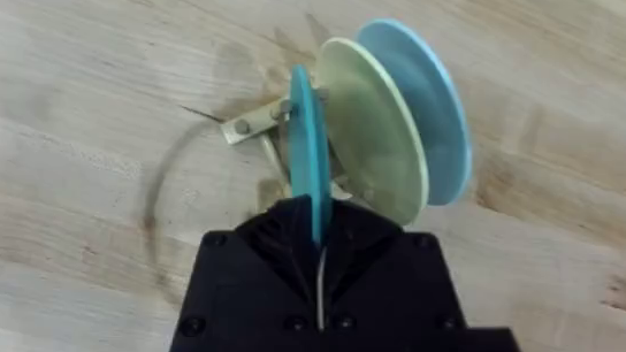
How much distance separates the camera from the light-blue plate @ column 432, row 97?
Roughly 20 cm.
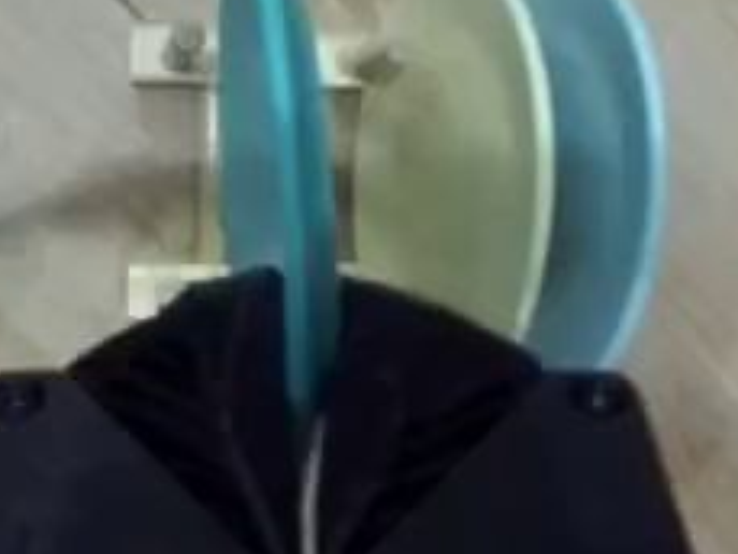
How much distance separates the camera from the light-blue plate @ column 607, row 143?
Roughly 26 cm.
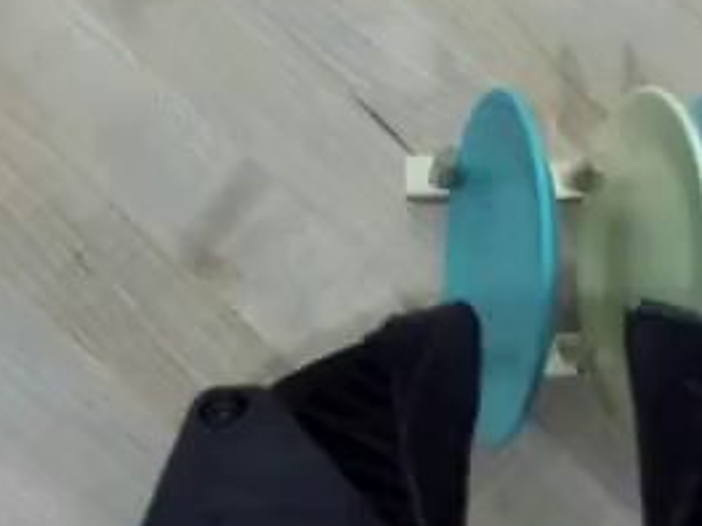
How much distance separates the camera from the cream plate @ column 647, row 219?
Roughly 30 cm.
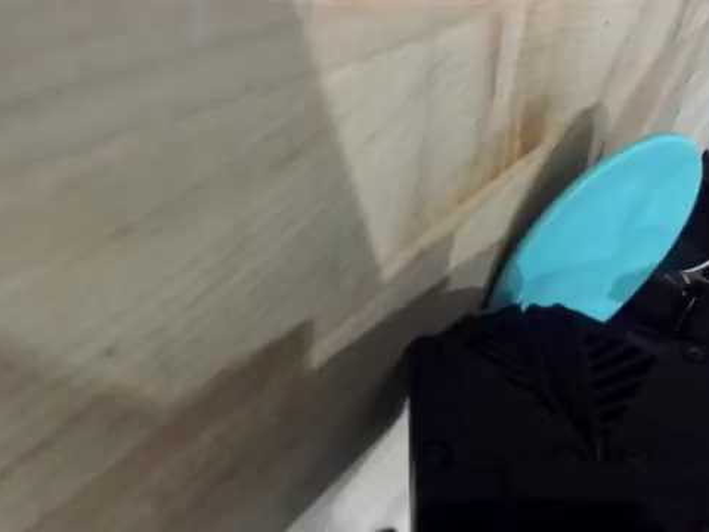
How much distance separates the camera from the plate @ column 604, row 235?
Roughly 20 cm.
